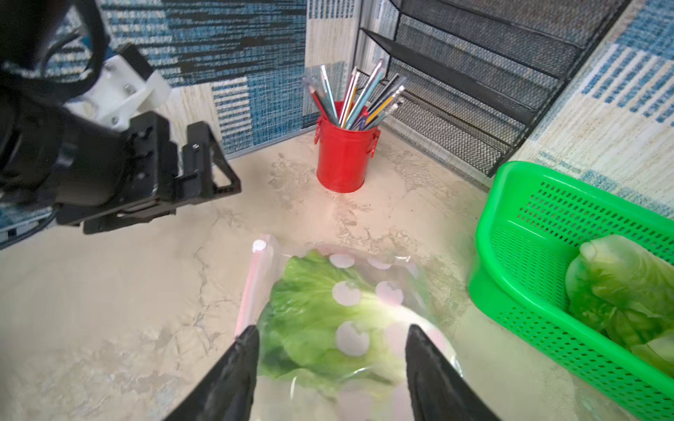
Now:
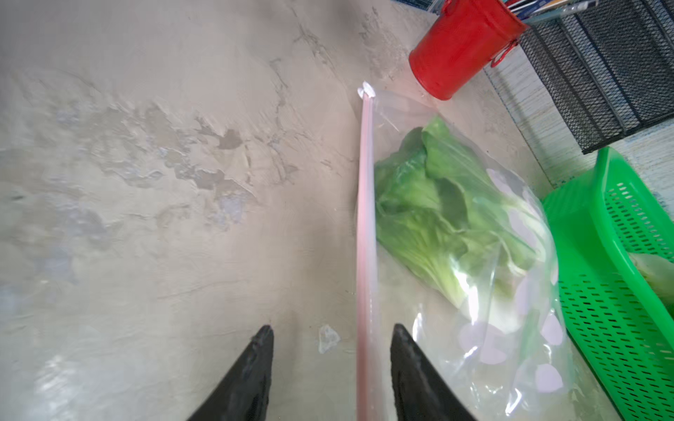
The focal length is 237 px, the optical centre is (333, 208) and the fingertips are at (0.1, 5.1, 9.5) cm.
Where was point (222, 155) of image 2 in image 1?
[156, 356]
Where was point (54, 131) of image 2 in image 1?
[38, 401]
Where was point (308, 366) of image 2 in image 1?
out of view
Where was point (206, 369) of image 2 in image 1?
out of view
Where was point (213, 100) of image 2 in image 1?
[150, 311]
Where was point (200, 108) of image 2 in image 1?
[139, 325]
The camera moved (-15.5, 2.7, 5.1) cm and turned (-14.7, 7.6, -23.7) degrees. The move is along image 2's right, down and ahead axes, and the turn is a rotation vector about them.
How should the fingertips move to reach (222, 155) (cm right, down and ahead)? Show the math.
Same point in image 1: (156, 356)
Lens distortion: small
Without the rotation = (156, 356) rotated by (14.7, -7.6, 23.7) degrees = (84, 207)
Parallax in x = 84 - 222 = -138 px
Pixels from centre = 84 - 333 = -249 px
Depth = (focal length * move right - pixels from centre * move ahead) / parallax = (237 * (-15.5) - (-249) * 5.1) / (-138) = (-3673.5 - (-1269.9)) / (-138) = -2403.6 / (-138) = 17.4 cm
Right of the camera ~ -8.2 cm
Down from the camera ~ -3.6 cm
Offset = (right, down, depth) - fingertips = (-8.2, -3.6, 17.4) - (0.1, 5.1, 9.5) = (-8.3, -8.7, 7.9) cm
Would closing now pinch that exact spot? no
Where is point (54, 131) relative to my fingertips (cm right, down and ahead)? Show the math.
Same point in image 1: (38, 401)
Lens distortion: small
Without the rotation = (38, 401) rotated by (14.7, -7.6, 23.7) degrees = (-66, 201)
Parallax in x = -66 - 54 = -120 px
Pixels from centre = -66 - 333 = -399 px
Depth = (focal length * move right - pixels from centre * move ahead) / parallax = (237 * (-15.5) - (-399) * 5.1) / (-120) = (-3673.5 - (-2034.9)) / (-120) = -1638.6 / (-120) = 13.7 cm
Right of the camera ~ -16.2 cm
Down from the camera ~ -4.2 cm
Offset = (right, down, depth) - fingertips = (-16.2, -4.2, 13.7) - (0.1, 5.1, 9.5) = (-16.3, -9.3, 4.2) cm
Would closing now pinch that exact spot? no
